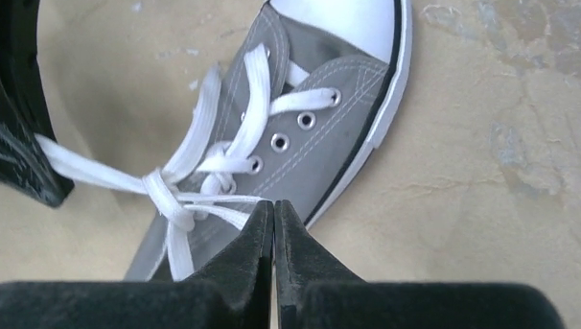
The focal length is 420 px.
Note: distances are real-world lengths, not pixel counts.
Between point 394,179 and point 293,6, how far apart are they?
0.347 ft

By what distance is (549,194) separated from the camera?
213mm

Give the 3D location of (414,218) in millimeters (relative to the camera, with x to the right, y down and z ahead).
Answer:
(67, 29, 226)

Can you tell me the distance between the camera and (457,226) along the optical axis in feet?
0.726

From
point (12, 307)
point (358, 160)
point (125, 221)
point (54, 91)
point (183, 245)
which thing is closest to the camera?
point (12, 307)

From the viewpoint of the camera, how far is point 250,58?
194mm

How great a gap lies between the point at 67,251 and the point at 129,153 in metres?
0.078

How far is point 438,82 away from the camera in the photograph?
0.230 metres

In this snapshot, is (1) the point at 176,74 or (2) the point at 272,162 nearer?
(2) the point at 272,162

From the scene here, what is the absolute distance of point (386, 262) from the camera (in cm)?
22.7

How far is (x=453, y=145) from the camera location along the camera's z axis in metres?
0.225

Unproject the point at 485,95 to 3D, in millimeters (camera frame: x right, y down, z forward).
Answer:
(104, -37, 224)

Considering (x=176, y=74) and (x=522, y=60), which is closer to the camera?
(x=522, y=60)

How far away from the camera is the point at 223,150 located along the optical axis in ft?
0.612

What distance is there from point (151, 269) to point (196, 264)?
0.023m

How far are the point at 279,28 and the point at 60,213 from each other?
19.3cm

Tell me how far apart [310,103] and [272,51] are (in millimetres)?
34

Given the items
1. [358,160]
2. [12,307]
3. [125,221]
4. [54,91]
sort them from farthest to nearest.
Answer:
[54,91], [125,221], [358,160], [12,307]

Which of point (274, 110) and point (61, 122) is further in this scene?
point (61, 122)

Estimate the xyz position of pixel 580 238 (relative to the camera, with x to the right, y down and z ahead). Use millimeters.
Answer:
(144, 37, 209)

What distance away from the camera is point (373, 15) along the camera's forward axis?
0.199m

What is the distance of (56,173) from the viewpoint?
0.219m

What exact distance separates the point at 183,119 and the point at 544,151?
203 mm
